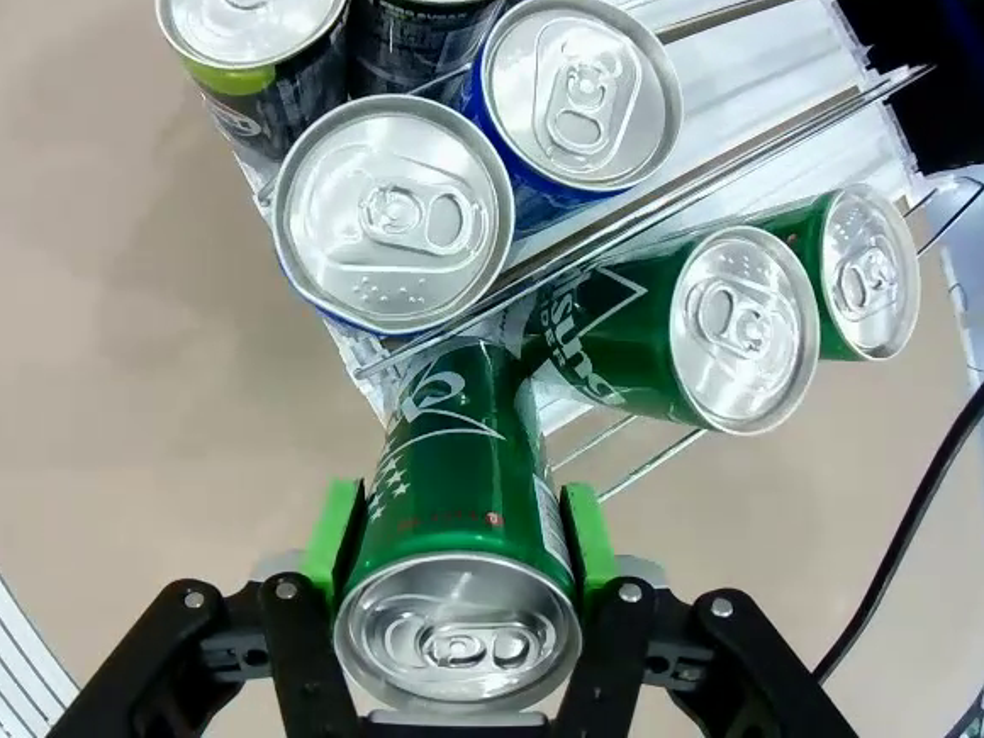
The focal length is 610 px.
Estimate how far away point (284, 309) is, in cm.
26.1
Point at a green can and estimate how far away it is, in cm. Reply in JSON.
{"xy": [455, 503], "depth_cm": 11.1}
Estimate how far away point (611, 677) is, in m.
0.082
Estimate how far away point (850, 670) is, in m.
0.325
